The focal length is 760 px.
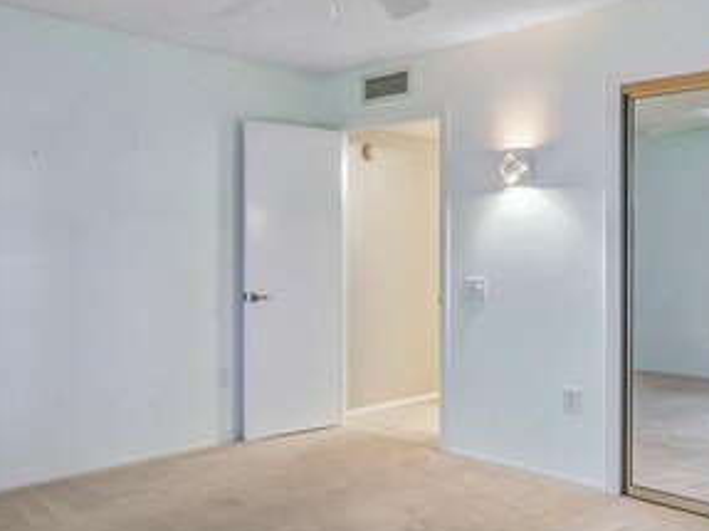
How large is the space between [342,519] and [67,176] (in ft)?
7.32

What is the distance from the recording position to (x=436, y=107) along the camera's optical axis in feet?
16.1

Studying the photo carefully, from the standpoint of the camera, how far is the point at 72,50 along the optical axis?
3.94 metres

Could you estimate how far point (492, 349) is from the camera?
186 inches

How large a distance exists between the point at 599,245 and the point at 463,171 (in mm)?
897

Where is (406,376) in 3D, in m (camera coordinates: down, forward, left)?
(0.89, 6.42, -0.37)

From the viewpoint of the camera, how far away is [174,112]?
452 cm

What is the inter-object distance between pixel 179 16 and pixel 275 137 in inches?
48.8

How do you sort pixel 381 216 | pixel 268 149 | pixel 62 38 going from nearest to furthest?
pixel 62 38
pixel 268 149
pixel 381 216

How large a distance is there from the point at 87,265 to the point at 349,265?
90.7 inches

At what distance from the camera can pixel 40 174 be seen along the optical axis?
3786 millimetres

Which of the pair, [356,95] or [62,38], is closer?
[62,38]

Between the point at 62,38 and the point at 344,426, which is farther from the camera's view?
the point at 344,426

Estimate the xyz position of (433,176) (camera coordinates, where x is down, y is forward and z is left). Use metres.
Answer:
(-0.75, 6.70, -0.62)

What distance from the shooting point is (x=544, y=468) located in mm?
4507

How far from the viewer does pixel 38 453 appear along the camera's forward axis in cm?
380

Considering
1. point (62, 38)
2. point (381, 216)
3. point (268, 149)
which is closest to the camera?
point (62, 38)

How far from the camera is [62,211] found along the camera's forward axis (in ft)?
12.8

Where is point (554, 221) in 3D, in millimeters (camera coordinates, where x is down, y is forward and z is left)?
(-247, 4474, -1039)

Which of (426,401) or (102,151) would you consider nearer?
(102,151)

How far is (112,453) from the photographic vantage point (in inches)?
164

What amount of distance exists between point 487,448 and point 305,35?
8.58 feet

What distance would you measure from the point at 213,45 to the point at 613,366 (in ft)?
9.35
